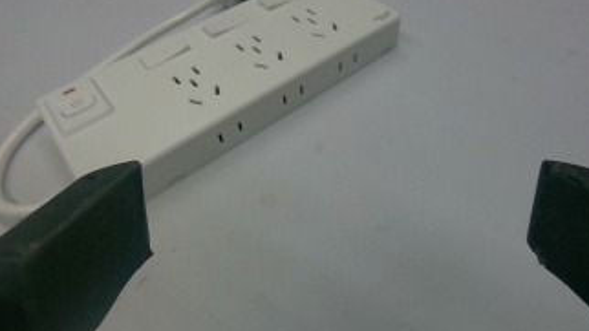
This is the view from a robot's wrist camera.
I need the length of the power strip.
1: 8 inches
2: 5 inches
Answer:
1
